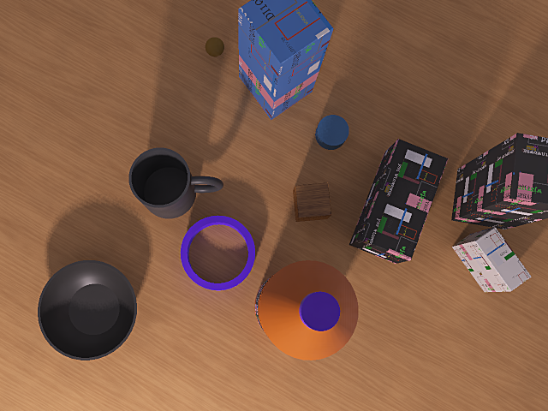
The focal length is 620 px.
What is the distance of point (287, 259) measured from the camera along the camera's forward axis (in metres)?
0.790

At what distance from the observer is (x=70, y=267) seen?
29.13 inches

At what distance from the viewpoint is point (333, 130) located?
79.5 cm

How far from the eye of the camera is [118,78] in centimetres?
81.4

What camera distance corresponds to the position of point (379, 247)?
72.4 cm

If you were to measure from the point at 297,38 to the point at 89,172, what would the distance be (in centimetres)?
33.6

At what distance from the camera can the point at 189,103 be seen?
2.671 feet

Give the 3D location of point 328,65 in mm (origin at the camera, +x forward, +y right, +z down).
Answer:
(832, 73, -188)

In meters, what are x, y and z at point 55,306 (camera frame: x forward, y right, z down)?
(0.751, -0.269, 0.124)

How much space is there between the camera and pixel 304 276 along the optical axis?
20.82 inches

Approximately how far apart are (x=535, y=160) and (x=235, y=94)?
1.247 feet

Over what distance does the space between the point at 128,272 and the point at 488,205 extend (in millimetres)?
439

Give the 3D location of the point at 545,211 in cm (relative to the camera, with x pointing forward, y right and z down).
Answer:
(66.9, 28.9, 0.7)

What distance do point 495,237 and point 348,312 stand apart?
0.924 ft

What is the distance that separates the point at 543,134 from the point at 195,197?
0.468 meters

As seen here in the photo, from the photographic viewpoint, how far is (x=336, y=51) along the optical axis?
83.6 cm

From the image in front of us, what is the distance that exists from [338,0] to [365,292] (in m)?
0.396

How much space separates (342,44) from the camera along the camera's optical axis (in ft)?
2.748
